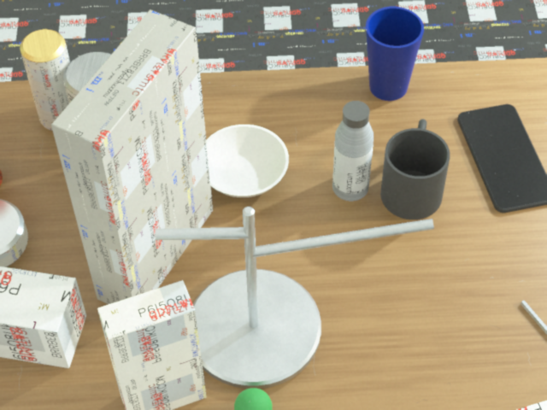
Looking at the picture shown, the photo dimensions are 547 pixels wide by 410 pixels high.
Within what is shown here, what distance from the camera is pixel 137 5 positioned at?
262.2 centimetres

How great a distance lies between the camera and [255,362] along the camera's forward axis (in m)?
1.204

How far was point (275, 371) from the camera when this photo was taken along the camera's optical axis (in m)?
1.198

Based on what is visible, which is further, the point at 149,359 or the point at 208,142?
the point at 208,142

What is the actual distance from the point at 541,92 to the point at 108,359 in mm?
650

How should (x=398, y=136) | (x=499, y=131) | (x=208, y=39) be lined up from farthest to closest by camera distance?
(x=208, y=39), (x=499, y=131), (x=398, y=136)

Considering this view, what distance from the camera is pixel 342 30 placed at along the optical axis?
2567 millimetres

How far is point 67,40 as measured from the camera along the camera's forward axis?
8.391 feet

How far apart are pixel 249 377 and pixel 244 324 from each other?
65mm

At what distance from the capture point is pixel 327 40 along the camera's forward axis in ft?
8.361

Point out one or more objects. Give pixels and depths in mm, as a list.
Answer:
- mug (418, 161): 1352 mm
- box (155, 348): 1076 mm

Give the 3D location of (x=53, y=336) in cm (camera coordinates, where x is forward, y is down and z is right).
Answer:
(116.2, 13.6, -22.8)

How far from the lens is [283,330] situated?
1227 millimetres

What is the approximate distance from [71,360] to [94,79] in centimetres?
33.6

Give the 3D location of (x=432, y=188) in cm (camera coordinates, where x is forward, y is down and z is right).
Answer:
(128.6, -1.9, 18.3)

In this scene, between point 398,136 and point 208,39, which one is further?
point 208,39

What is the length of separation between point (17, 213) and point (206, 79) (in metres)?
0.320

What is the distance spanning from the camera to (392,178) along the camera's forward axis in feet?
4.218
